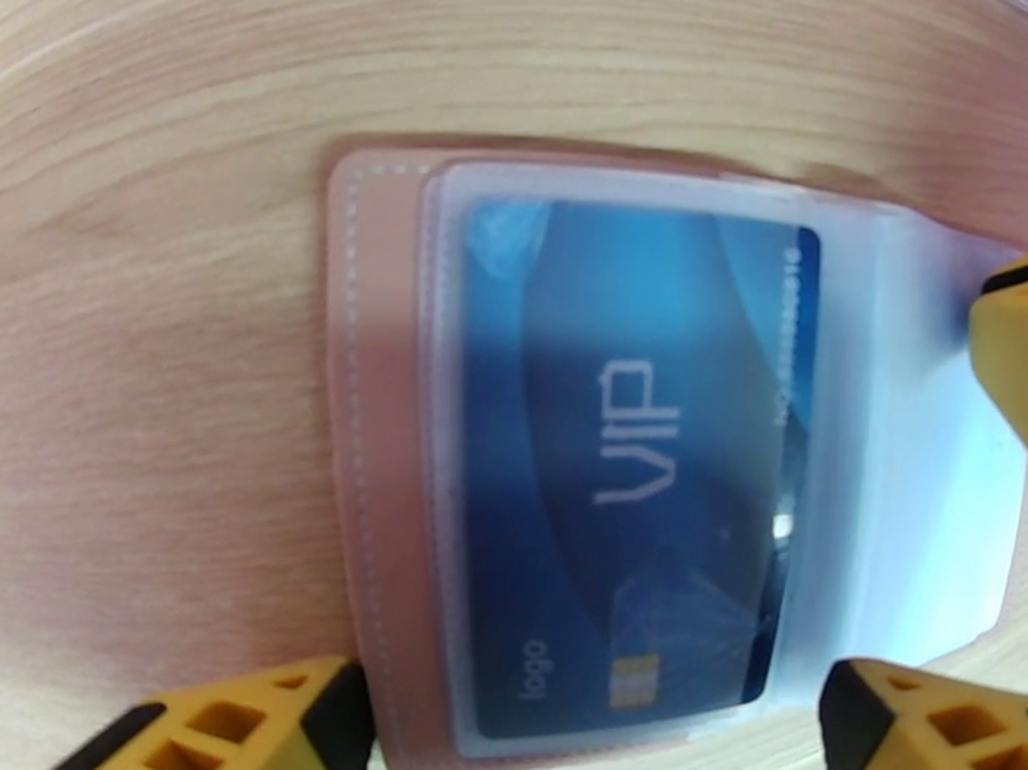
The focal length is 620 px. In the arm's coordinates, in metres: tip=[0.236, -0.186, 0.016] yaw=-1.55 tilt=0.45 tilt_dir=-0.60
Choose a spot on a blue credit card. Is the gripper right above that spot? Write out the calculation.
Blue credit card: pixel (628, 466)
Where the gripper would land: (598, 690)
Offset right in the picture ~ 0.004 m
Offset up in the picture ~ 0.038 m
Picture right, in the arm's axes = (cos(yaw), sin(yaw)) = (cos(-1.55), sin(-1.55)) = (0.021, -1.000)
Picture up, in the arm's axes = (-sin(yaw), cos(yaw)) = (1.000, 0.021)
Move = offset right * picture right + offset up * picture up = 0.004 * (0.021, -1.000) + 0.038 * (1.000, 0.021) = (0.038, -0.003) m
New position = tip + move = (0.236, -0.186) + (0.038, -0.003) = (0.274, -0.189) m
Length of the move = sqrt(0.038**2 + (-0.003)**2) = 0.038 m
Lined up (within 0.02 m)? 0.038 >= 0.02, so no
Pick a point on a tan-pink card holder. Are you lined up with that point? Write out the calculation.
Tan-pink card holder: pixel (348, 421)
Where the gripper would land: (598, 690)
Offset right in the picture ~ -0.035 m
Offset up in the picture ~ 0.045 m
Picture right, in the arm's axes = (cos(yaw), sin(yaw)) = (cos(-1.55), sin(-1.55)) = (0.021, -1.000)
Picture up, in the arm's axes = (-sin(yaw), cos(yaw)) = (1.000, 0.021)
Move = offset right * picture right + offset up * picture up = -0.035 * (0.021, -1.000) + 0.045 * (1.000, 0.021) = (0.044, 0.036) m
New position = tip + move = (0.236, -0.186) + (0.044, 0.036) = (0.280, -0.150) m
Length of the move = sqrt(0.044**2 + 0.036**2) = 0.057 m
Lined up (within 0.02 m)? 0.057 >= 0.02, so no
